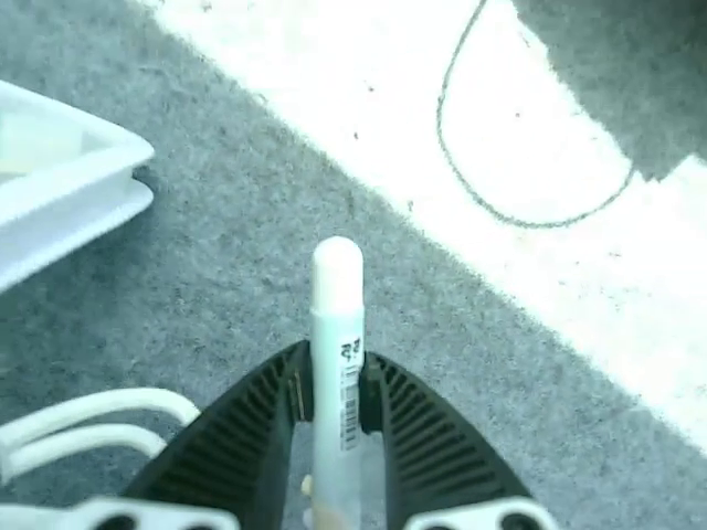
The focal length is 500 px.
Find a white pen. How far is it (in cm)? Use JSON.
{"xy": [336, 321], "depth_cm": 11.4}
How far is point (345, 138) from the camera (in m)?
0.204
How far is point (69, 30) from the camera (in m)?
0.189
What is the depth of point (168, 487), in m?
0.080
